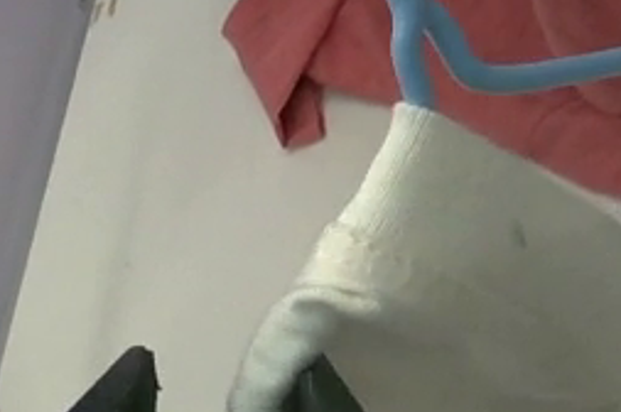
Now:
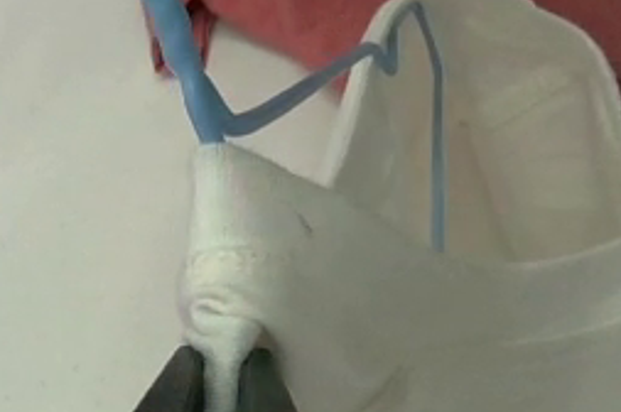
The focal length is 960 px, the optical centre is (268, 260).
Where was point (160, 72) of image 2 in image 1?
[288, 146]
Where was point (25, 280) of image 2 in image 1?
[222, 359]
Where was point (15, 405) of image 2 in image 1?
out of view
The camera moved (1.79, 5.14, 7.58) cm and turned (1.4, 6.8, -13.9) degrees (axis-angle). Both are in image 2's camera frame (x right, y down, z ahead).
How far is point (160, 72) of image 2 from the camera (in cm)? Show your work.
Match in image 1: (288, 146)
Lens distortion: small
Without the rotation = (288, 146) rotated by (-1.4, -6.8, 13.9) degrees = (199, 164)
Disparity in y = 164 − 72 = 92 px
Pixels from centre = 164 − 260 = -96 px
Depth = (focal length × move down − pixels from centre × move ahead) ÷ disparity = (960 × 5.14 − (-96) × 7.58) ÷ 92 = (4934.4 − (-727.68)) ÷ 92 = 5662.08 ÷ 92 = 61.5 cm
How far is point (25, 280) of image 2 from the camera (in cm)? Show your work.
Match in image 1: (222, 359)
Lens distortion: small
Without the rotation = (222, 359) rotated by (-1.4, -6.8, 13.9) degrees = (82, 356)
Disparity in y = 356 − 280 = 76 px
Pixels from centre = 356 − 260 = 96 px
Depth = (focal length × move down − pixels from centre × move ahead) ÷ disparity = (960 × 5.14 − 96 × 7.58) ÷ 76 = (4934.4 − 727.68) ÷ 76 = 4206.72 ÷ 76 = 55.4 cm
